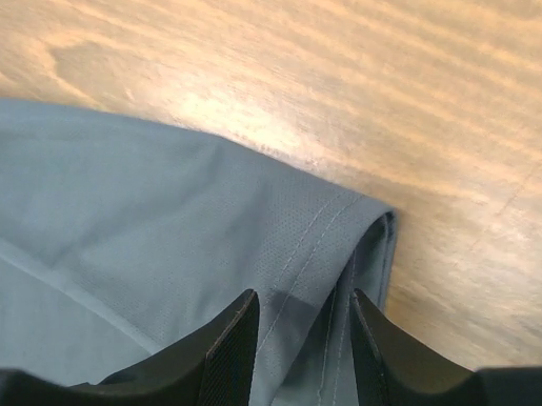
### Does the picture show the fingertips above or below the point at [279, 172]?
below

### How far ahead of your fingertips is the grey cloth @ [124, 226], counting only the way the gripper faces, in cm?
4.9 centimetres

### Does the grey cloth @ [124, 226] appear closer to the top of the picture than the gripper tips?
yes

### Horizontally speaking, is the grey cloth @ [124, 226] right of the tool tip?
no

